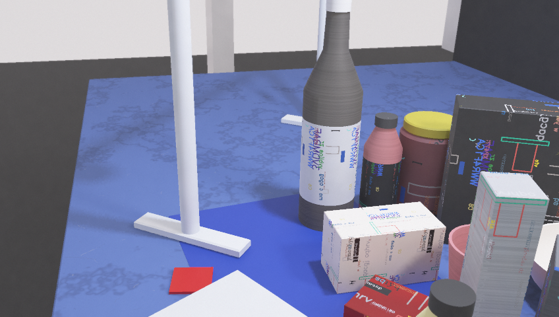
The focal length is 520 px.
- Judge whether the box at pixel column 381, row 245 lies more than 40 in away from the camera.
- no
- The bottle at pixel column 381, row 163 further away than the surface at column 544, row 51?
- no
- What's the depth of the tile at pixel column 190, row 279 in this frame? Roughly is fine.
- Maybe 23 in.
- Less than 90 in between the lens and the surface at column 366, row 123?
- yes
- distance from camera to the surface at column 405, row 144? Roughly is fine.
- It's 29 in away.
- distance camera the surface at column 190, row 143
Roughly is fine.
- The surface at column 190, row 143 sits about 24 in away.
- How far is the surface at column 349, row 127 from me, looking through this camera? Roughly is fine.
- It's about 26 in away.
- I'd like the distance from the camera to the surface at column 126, row 142. Roughly is fine.
- Roughly 39 in from the viewpoint.
